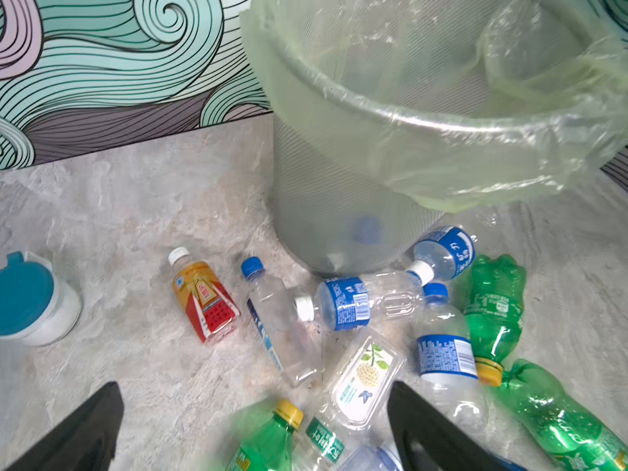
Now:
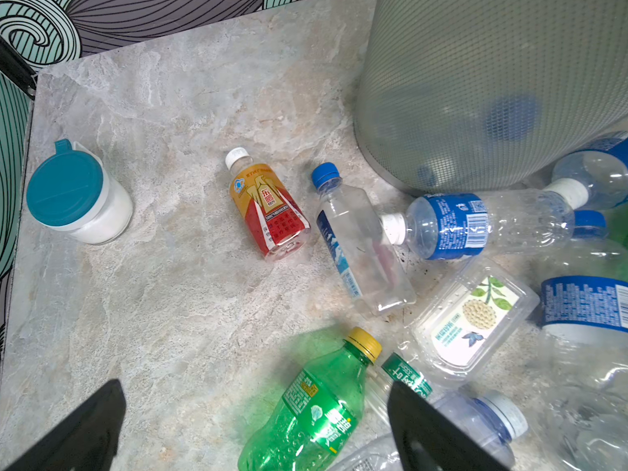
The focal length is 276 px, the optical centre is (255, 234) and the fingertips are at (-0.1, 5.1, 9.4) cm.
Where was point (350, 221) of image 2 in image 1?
[277, 302]
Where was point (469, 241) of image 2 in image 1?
[358, 315]
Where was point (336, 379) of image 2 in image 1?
[270, 449]
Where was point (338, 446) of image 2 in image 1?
out of view
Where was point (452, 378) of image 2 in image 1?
[355, 432]
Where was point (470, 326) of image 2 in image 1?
[362, 386]
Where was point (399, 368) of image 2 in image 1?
[317, 430]
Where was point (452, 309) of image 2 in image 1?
[349, 373]
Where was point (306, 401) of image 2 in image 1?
out of view
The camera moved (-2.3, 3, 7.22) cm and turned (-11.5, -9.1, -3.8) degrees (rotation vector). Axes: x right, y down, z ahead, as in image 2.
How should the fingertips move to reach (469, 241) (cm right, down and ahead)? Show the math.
Match in image 1: (358, 315)
Lens distortion: small
With the camera's turn undone = (358, 315) rotated by (11.5, 9.1, 3.8) degrees = (402, 269)
Disparity in x = 402 − 469 = -67 px
Pixels from centre = 402 − 255 = 147 px
Depth = (focal length × move right − pixels from centre × move ahead) / disparity = (276 × (-2.3) − 147 × 7.22) / (-67) = (-634.8 − 1061.34) / (-67) = -1696.14 / (-67) = 25.3 cm
Right of the camera = (x − centre x) × depth / focal length = (469 − 255) × 25.3 / 276 = 19.6 cm
Down from the camera = (y − centre y) × depth / focal length = (241 − 234) × 25.3 / 276 = 0.6 cm
From the fingertips = (right, down, depth) − fingertips = (19.6, 0.6, 25.3) − (-0.1, 5.1, 9.4) = (19.7, -4.5, 15.9) cm
Would closing now pinch that exact spot? no
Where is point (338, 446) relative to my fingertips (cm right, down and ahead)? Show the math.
Match in image 1: out of view, so can't triangulate
Estimated depth ≈ 22.4 cm
Right of the camera ≈ 6.8 cm
Down from the camera ≈ 16.1 cm
From the fingertips = (right, down, depth) − fingertips = (6.8, 16.1, 22.4) − (-0.1, 5.1, 9.4) = (6.9, 11.0, 13.0) cm
Would closing now pinch that exact spot? no
